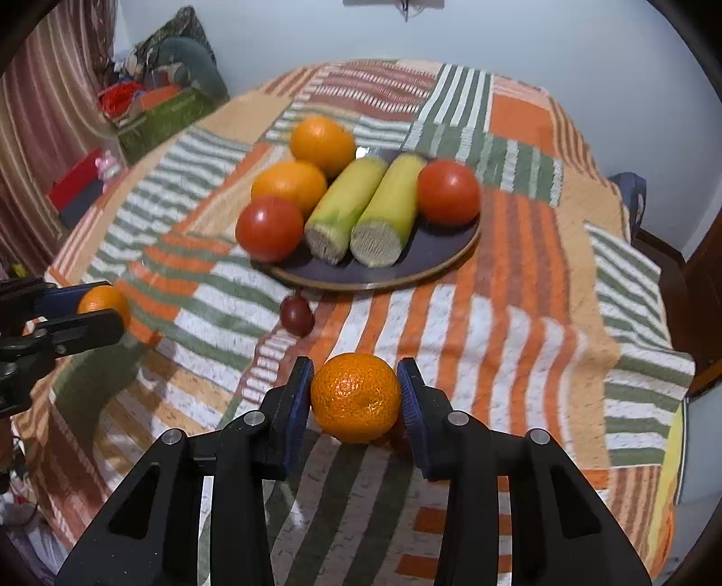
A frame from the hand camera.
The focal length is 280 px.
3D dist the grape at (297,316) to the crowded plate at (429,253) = 97 millimeters
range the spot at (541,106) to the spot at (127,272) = 672 millimeters
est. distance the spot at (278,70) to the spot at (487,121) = 1222 millimeters
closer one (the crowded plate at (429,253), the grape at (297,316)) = the grape
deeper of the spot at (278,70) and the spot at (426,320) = the spot at (278,70)
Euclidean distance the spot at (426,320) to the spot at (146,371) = 184 millimeters
